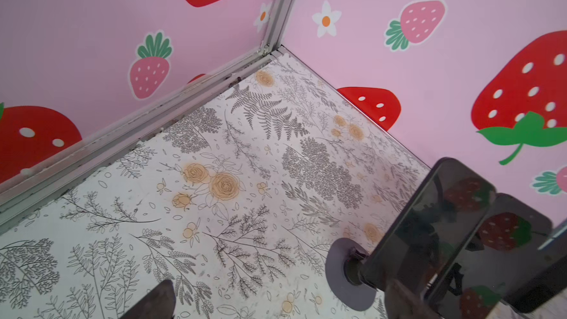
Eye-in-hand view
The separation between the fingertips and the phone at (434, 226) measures 20.3 centimetres.
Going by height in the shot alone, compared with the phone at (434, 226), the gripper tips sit lower.
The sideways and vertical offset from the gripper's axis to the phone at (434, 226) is 16.0 centimetres to the right and 6.1 centimetres down.
